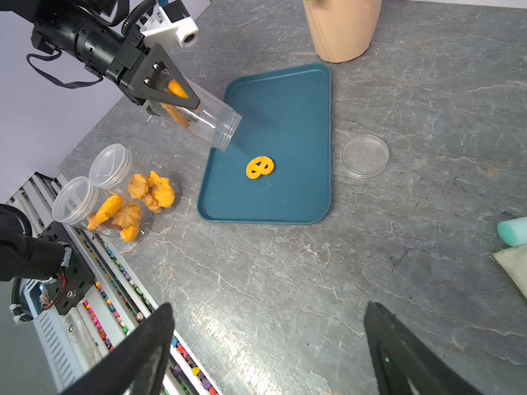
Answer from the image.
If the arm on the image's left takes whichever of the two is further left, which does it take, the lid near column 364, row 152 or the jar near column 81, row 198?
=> the jar
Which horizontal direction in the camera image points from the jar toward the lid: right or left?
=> right
